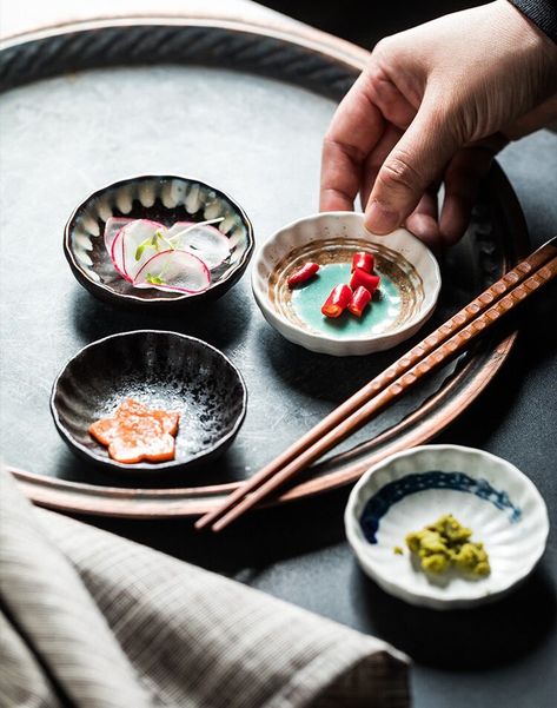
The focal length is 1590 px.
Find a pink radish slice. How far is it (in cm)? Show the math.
Location: (174, 272)
Edges: (138, 272), (210, 273)
Apparent size = sqrt((210 - 138)^2 + (273 - 272)^2) = 72 px
Real size: about 3.8 cm
Depth = focal length * real size / apparent size = 1590 * 3.8 / 72 = 83.9 cm
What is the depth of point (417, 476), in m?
0.73
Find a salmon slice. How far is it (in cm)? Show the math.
Location: (138, 432)
Edges: (90, 430), (174, 435)
Apparent size = sqrt((174 - 90)^2 + (435 - 430)^2) = 84 px
Real size: about 4.0 cm
Depth = focal length * real size / apparent size = 1590 * 4.0 / 84 = 75.7 cm
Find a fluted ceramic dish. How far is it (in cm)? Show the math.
Location: (435, 497)
Edges: (345, 516), (548, 525)
Apparent size = sqrt((548 - 345)^2 + (525 - 516)^2) = 203 px
Real size: about 9.2 cm
Depth = focal length * real size / apparent size = 1590 * 9.2 / 203 = 72.1 cm
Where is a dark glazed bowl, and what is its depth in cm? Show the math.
Location: (154, 386)
Edges: (53, 389), (246, 398)
Apparent size = sqrt((246 - 53)^2 + (398 - 389)^2) = 193 px
Real size: about 9.5 cm
Depth = focal length * real size / apparent size = 1590 * 9.5 / 193 = 78.3 cm
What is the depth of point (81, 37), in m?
1.00
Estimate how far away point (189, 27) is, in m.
1.01
